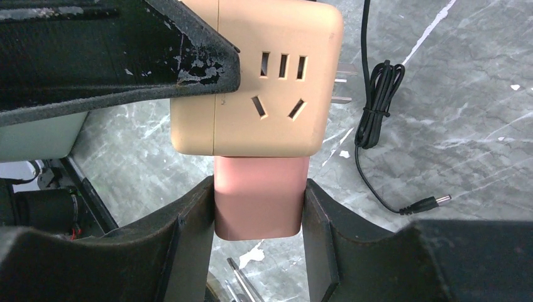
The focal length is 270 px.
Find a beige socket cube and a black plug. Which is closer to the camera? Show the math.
Beige socket cube: pixel (263, 121), depth ≈ 9.7 cm
Black plug: pixel (428, 204), depth ≈ 19.9 cm
Comparison: 9.7 < 19.9
Closer to the camera: beige socket cube
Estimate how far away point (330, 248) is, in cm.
7.7
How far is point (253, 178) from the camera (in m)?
0.114
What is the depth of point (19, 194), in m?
0.334
